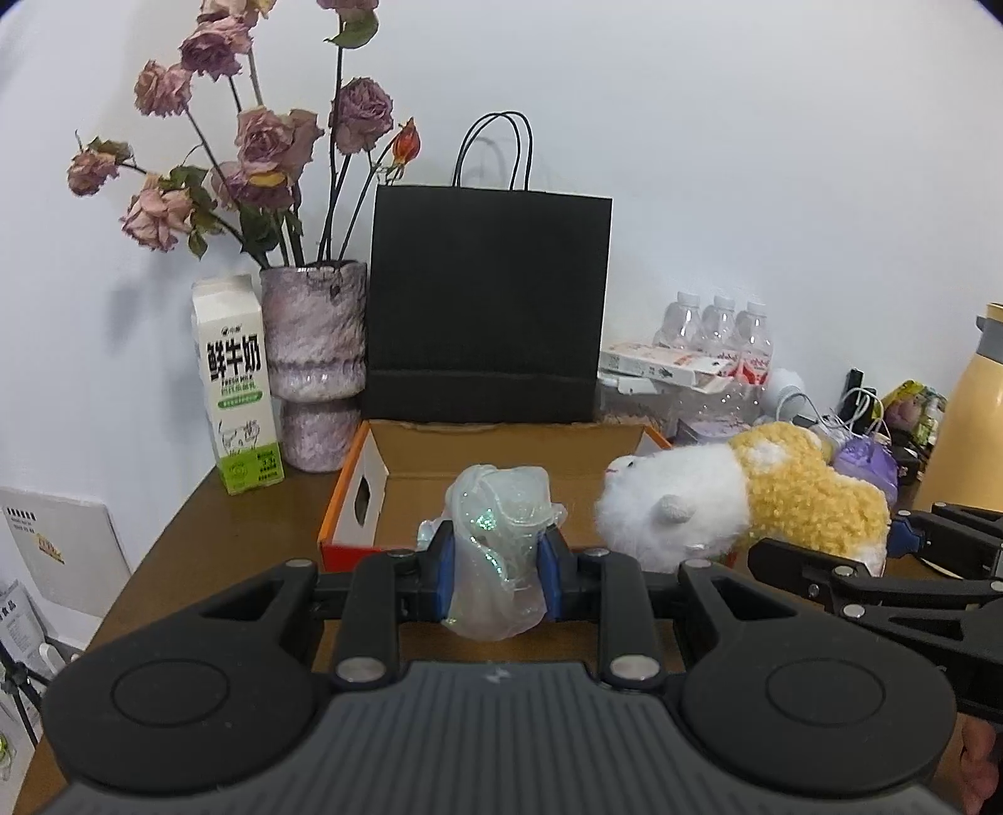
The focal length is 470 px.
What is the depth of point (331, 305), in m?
0.457
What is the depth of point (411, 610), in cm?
9.9
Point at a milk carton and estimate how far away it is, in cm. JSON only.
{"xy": [227, 323], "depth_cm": 40.8}
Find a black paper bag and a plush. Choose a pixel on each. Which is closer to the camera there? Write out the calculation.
Black paper bag: at (486, 284), depth ≈ 47.7 cm
Plush: at (677, 504), depth ≈ 16.7 cm
Compare the depths: 16.7 < 47.7
Closer: plush
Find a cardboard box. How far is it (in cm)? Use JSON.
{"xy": [399, 471], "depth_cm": 52.5}
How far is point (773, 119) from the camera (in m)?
0.514
